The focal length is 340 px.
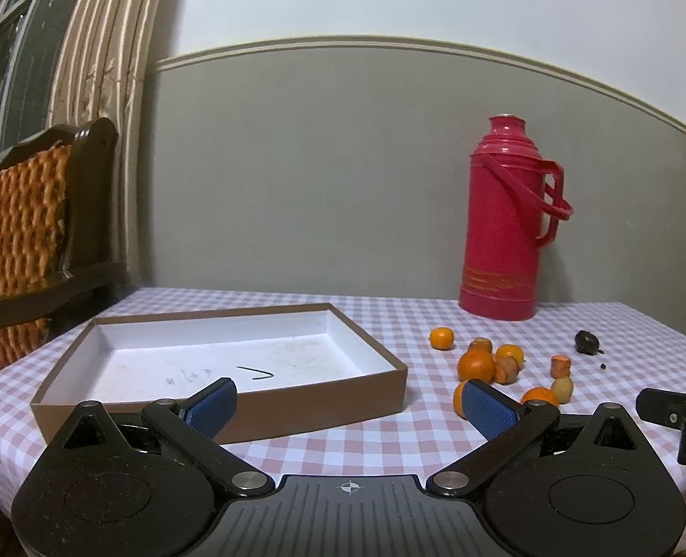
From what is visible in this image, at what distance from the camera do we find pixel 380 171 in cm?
67.0

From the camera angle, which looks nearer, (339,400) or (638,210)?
(339,400)

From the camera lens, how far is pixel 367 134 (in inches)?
25.83

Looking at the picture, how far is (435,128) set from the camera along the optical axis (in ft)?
2.11

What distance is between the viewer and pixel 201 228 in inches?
28.13

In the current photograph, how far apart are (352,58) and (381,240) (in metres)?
0.40

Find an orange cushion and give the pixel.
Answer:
(24, 237)

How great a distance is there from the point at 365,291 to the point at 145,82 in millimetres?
750

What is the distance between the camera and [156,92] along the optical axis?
655 millimetres

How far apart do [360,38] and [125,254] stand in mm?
708

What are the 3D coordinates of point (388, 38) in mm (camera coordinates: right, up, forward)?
(95, 522, 607)

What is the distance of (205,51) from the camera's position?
2.066ft

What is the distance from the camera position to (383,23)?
0.61m

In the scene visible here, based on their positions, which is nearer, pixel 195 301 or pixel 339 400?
pixel 339 400

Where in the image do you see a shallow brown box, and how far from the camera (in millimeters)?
(289, 413), 253 millimeters

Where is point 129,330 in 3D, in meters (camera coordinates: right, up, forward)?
(-0.274, -0.063, 0.377)

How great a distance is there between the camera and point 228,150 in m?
0.68

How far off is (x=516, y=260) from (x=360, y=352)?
33.7 cm
